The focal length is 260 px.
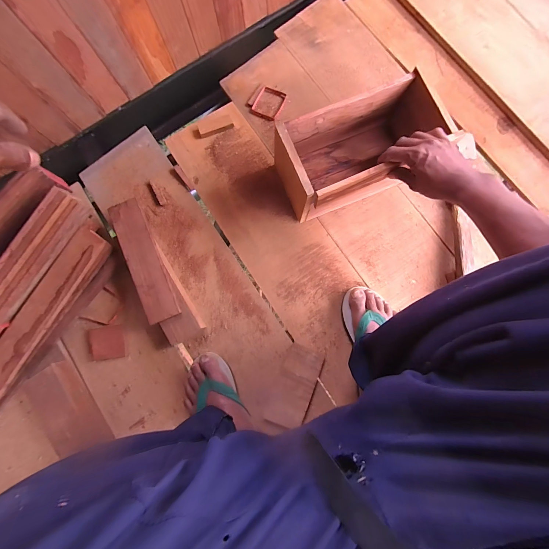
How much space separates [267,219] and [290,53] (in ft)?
1.366

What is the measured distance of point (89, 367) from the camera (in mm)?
539

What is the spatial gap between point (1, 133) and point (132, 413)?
19.43 inches

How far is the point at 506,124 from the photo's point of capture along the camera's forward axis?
0.596 m

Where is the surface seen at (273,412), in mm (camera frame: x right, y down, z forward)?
(-1, 276, 527)

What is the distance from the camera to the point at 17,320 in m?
0.511

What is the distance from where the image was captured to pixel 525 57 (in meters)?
0.603

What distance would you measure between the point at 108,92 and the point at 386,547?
847mm

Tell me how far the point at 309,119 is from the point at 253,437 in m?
0.505

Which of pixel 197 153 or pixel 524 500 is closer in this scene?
pixel 524 500

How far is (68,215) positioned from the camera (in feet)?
1.650

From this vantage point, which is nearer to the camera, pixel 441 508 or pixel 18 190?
pixel 441 508

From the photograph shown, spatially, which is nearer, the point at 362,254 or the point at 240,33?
the point at 362,254

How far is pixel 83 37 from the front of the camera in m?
0.476

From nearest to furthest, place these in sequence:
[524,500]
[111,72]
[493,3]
[524,500], [111,72], [493,3]

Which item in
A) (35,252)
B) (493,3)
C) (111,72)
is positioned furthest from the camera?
(493,3)

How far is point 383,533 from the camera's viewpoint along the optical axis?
19.3cm

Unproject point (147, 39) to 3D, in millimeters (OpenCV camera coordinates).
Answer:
(-257, -477, 534)

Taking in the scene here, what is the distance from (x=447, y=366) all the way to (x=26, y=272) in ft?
2.207

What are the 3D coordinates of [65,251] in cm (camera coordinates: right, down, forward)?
(-40.9, -4.5, 51.6)

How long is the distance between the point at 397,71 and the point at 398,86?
20.7cm

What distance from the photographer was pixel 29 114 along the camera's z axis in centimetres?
52.8

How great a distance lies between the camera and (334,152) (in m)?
0.588
